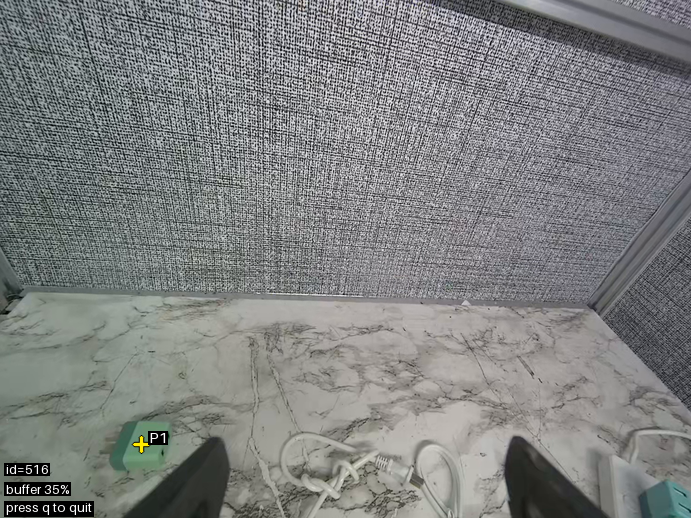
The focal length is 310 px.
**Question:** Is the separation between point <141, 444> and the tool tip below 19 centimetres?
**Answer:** no

